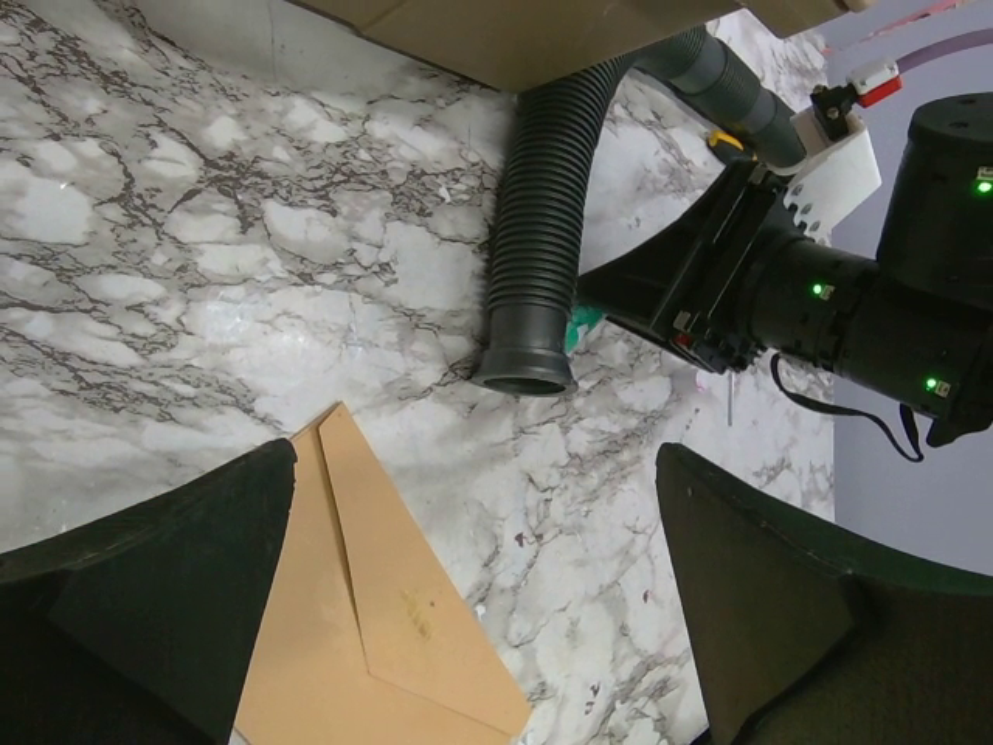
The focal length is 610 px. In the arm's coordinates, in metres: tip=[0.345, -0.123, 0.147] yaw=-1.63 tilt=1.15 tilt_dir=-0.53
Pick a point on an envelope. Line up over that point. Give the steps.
Envelope: at (374, 655)
Spot straight below the gripper: (248, 445)
Offset right in the picture ≈ 0.062 m
Offset up in the picture ≈ -0.099 m
Picture right, in the arm's axes = (cos(yaw), sin(yaw)) = (cos(-1.63), sin(-1.63)) = (-0.059, -0.998)
Picture up, in the arm's axes = (-sin(yaw), cos(yaw)) = (0.998, -0.059)
Move = offset right × picture right + offset up × picture up = 0.062 × (-0.059, -0.998) + (-0.099) × (0.998, -0.059) = (-0.102, -0.056) m
Target = tip + move = (0.345, -0.123) + (-0.102, -0.056) = (0.243, -0.179) m
Distance to move = √((-0.102)² + (-0.056)²) = 0.116 m
Already lined up (within 0.02 m)? 0.116 ≥ 0.02, so no
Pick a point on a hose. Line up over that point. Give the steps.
Hose: at (560, 117)
Spot straight below the gripper: (248, 445)
Offset right in the picture ≈ 0.144 m
Offset up in the picture ≈ 0.174 m
Picture right, in the arm's axes = (cos(yaw), sin(yaw)) = (cos(-1.63), sin(-1.63)) = (-0.059, -0.998)
Picture up, in the arm's axes = (-sin(yaw), cos(yaw)) = (0.998, -0.059)
Move = offset right × picture right + offset up × picture up = 0.144 × (-0.059, -0.998) + 0.174 × (0.998, -0.059) = (0.165, -0.154) m
Target = tip + move = (0.345, -0.123) + (0.165, -0.154) = (0.510, -0.277) m
Distance to move = √(0.165² + (-0.154)²) = 0.226 m
Already lined up (within 0.02 m)? 0.226 ≥ 0.02, so no
